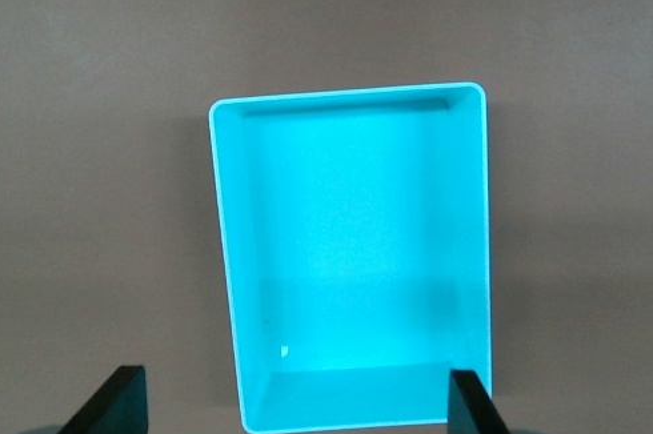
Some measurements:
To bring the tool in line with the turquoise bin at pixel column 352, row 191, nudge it right.
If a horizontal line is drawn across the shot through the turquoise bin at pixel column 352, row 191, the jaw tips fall below it.
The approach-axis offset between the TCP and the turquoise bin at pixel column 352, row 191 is 15.7 inches.
